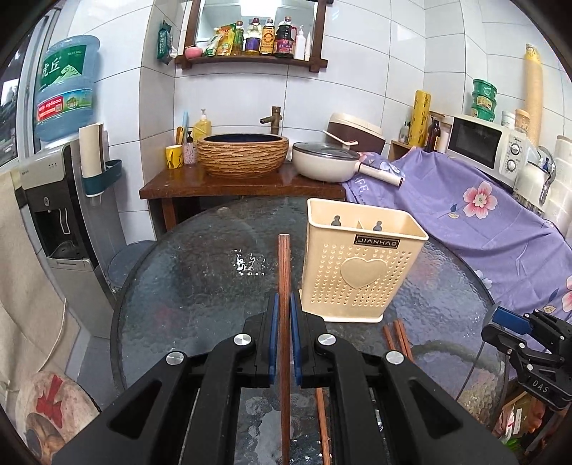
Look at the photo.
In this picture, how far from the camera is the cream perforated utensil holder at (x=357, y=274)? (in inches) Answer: It's 9.8 in away.
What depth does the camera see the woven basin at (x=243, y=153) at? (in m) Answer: 0.715 m or so.
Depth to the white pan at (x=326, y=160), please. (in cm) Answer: 75.9 cm, roughly.
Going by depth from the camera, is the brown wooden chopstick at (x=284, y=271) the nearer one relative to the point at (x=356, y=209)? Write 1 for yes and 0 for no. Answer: 1
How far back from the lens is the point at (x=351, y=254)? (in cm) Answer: It's about 23.3 cm away.
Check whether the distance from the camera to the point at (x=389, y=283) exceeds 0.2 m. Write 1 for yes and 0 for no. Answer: 1
